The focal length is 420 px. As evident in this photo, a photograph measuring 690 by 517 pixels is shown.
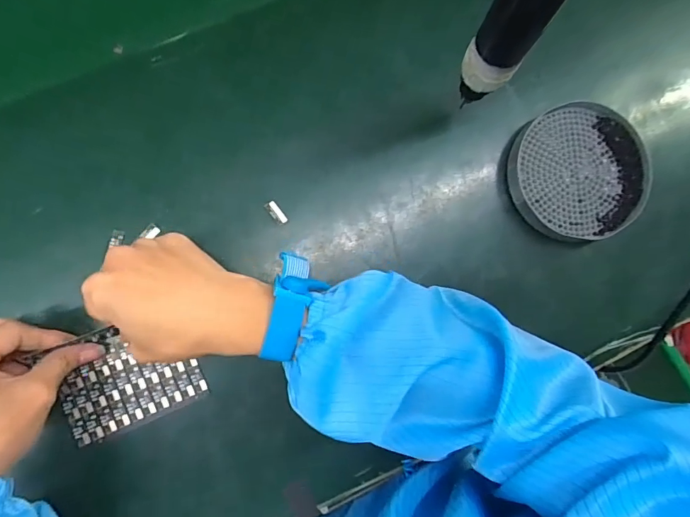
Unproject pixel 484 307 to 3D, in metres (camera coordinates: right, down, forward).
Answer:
(0.098, 0.035, 0.295)

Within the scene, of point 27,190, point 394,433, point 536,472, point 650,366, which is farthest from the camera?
point 650,366

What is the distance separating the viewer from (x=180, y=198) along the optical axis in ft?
1.092

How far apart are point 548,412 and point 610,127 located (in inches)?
9.57

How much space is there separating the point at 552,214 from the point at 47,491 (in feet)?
1.454

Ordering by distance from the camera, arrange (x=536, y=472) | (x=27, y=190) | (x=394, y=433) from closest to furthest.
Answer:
(x=536, y=472)
(x=394, y=433)
(x=27, y=190)

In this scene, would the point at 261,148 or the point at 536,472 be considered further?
the point at 261,148

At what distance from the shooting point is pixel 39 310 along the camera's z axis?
1.036 ft

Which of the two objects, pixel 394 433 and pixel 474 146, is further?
pixel 474 146

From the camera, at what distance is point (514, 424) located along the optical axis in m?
0.250

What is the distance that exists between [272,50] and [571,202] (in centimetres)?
27.5

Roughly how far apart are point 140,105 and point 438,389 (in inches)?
12.24

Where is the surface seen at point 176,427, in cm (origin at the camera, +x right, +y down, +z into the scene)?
(-12.8, 12.9, 32.1)

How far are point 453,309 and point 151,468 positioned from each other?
0.255 metres

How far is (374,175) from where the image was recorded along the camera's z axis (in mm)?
348

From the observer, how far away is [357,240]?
1.117 ft

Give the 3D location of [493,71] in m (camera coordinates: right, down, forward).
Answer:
(0.097, -0.121, 0.274)

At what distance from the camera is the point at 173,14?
13.80 inches

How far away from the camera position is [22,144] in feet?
1.077

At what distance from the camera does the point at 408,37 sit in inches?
13.86

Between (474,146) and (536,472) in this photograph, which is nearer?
(536,472)

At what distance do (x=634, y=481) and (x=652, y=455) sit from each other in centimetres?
1.6

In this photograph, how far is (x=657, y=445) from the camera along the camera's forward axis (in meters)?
0.208
